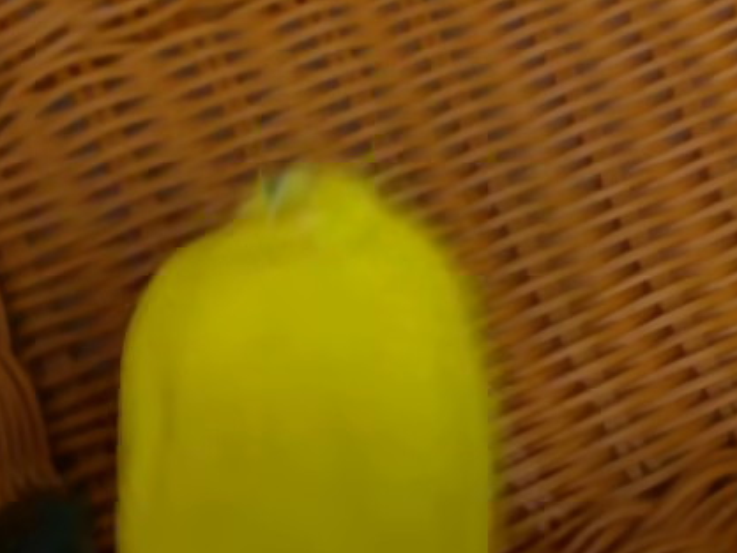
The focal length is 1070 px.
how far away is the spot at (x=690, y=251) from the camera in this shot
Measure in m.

Maybe 0.243m.

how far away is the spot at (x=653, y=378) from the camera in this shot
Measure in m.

Maybe 0.233m.

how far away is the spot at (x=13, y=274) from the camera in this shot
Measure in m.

Maybe 0.214m.

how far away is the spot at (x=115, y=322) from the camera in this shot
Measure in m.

Maybe 0.215m.

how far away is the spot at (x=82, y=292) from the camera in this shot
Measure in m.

Maybe 0.215m.

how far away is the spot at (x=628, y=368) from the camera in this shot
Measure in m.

Maybe 0.234m.

